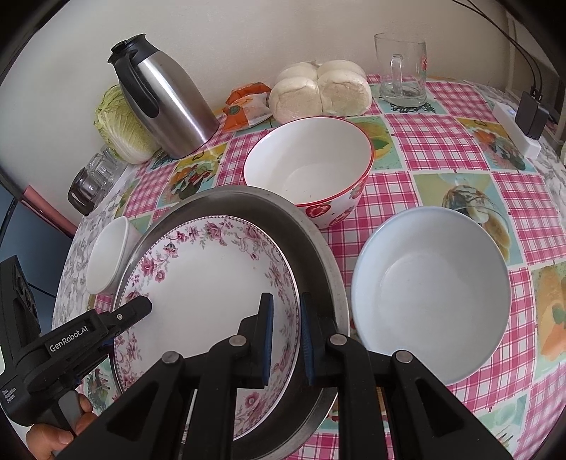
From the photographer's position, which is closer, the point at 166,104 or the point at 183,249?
the point at 183,249

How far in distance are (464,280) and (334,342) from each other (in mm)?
117

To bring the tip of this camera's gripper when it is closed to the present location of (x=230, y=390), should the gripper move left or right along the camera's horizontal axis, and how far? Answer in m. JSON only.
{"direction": "left", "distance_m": 0.017}

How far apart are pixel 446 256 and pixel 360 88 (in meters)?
0.23

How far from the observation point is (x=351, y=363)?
0.210 feet

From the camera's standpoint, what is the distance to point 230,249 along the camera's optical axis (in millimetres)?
170

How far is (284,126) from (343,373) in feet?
0.70

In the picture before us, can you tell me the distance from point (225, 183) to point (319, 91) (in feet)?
0.59

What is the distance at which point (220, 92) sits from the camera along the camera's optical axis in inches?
16.40

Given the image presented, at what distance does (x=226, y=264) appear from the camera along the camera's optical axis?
170 millimetres

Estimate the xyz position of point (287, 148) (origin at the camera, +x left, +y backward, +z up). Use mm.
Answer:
(-6, -211, 99)

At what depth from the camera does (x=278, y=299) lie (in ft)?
0.44

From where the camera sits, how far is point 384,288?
0.14m

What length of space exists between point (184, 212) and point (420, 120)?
325 mm

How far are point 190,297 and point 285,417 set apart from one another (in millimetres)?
125

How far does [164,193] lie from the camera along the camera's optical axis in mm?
324

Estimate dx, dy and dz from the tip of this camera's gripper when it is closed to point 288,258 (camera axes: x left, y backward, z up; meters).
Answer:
(-0.003, -0.007, 0.027)

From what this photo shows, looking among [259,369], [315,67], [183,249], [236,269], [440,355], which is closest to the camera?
[259,369]

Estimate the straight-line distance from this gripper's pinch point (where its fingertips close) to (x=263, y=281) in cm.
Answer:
2.6

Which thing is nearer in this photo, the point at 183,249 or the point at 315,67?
the point at 183,249

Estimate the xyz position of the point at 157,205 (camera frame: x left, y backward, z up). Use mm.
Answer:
(208, -316, 63)

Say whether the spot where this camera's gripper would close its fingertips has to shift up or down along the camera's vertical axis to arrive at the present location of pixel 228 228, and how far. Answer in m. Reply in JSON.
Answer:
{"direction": "up", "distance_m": 0.048}

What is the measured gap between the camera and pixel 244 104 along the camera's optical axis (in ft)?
0.98

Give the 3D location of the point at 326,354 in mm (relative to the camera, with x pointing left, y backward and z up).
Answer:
(-17, -74, -43)

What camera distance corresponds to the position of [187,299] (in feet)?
0.56

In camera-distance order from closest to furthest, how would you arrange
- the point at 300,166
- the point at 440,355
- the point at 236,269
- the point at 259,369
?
the point at 259,369 → the point at 440,355 → the point at 236,269 → the point at 300,166

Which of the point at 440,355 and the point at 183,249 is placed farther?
the point at 183,249
